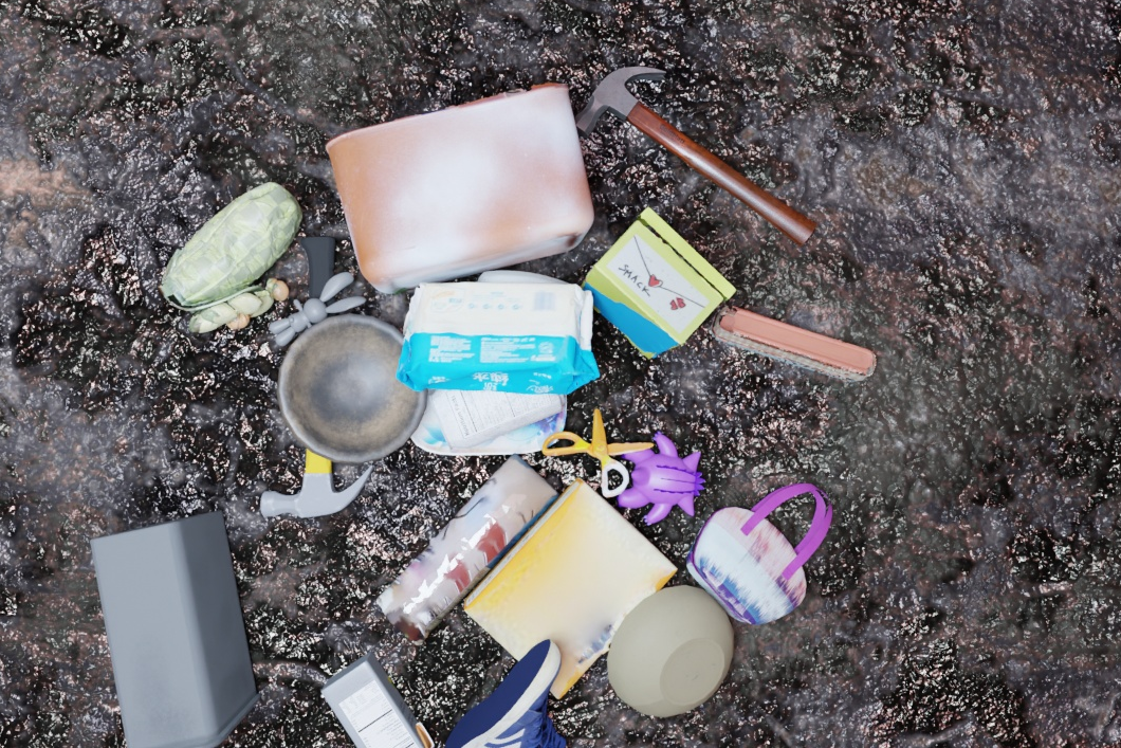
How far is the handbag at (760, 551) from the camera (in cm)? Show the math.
Edge pixels: (690, 550), (816, 550)
True size parallel to the image plane ≈ 14.2 cm
Apparent size = 816 - 690 = 126 px
Focal length ≈ 970 px
Depth = focal length · true size / apparent size = 970 · 14.2 / 126 = 109.3 cm
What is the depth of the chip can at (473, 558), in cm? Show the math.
Edge pixels: (537, 473), (394, 624)
True size parallel to the image plane ≈ 23.2 cm
Apparent size = √((537 - 394)² + (624 - 473)²) = 208 px
Depth = focal length · true size / apparent size = 970 · 23.2 / 208 = 108.2 cm
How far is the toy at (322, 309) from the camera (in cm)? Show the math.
Edge pixels: (268, 328), (353, 282)
True size parallel to the image plane ≈ 10.8 cm
Apparent size = √((353 - 268)² + (328 - 282)²) = 97 px
Depth = focal length · true size / apparent size = 970 · 10.8 / 97 = 108.0 cm
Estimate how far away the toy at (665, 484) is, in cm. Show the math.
Edge pixels: (656, 432), (655, 523)
True size parallel to the image plane ≈ 10.2 cm
Apparent size = √((656 - 655)² + (523 - 432)²) = 91 px
Depth = focal length · true size / apparent size = 970 · 10.2 / 91 = 108.7 cm
